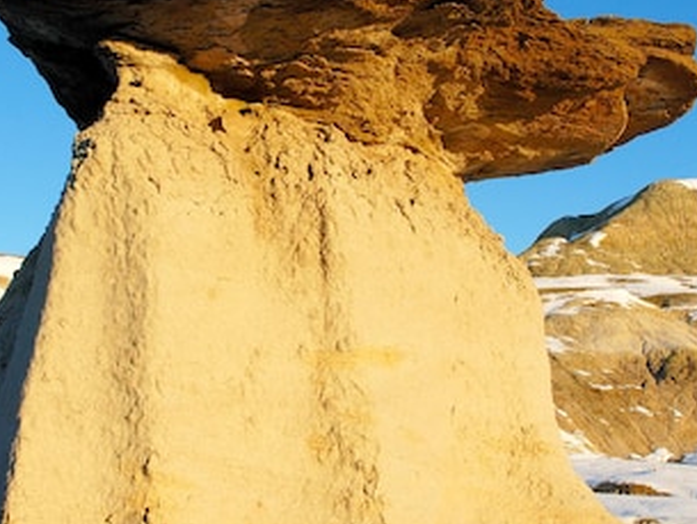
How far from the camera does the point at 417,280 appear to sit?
6414 millimetres

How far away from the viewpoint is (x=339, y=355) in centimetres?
576

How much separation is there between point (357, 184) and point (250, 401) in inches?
65.1

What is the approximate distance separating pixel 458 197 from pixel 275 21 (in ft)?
6.94

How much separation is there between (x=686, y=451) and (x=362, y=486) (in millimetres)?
29787

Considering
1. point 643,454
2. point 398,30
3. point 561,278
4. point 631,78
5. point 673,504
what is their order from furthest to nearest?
1. point 561,278
2. point 643,454
3. point 673,504
4. point 631,78
5. point 398,30

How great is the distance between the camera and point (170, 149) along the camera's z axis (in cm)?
572

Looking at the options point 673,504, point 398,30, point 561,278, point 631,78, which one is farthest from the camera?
point 561,278

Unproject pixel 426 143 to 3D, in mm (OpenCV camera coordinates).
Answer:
(540, -828, 7273)

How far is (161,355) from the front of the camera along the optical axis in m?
5.15

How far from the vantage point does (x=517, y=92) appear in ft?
23.9

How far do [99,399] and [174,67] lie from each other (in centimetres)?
213

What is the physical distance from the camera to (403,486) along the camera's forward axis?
222 inches

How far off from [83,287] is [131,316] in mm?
291

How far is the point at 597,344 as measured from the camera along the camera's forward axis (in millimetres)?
38047

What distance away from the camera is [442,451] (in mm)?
6102

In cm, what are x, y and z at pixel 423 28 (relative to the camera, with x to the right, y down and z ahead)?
(45, -139, 621)

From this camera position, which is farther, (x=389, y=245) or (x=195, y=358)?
(x=389, y=245)

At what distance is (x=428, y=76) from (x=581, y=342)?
32.5 metres

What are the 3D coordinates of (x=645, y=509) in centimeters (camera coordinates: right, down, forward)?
(371, 307, 1333)

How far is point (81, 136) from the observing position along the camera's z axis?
5.66 metres

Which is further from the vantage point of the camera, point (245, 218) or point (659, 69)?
point (659, 69)

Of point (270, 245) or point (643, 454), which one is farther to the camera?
point (643, 454)
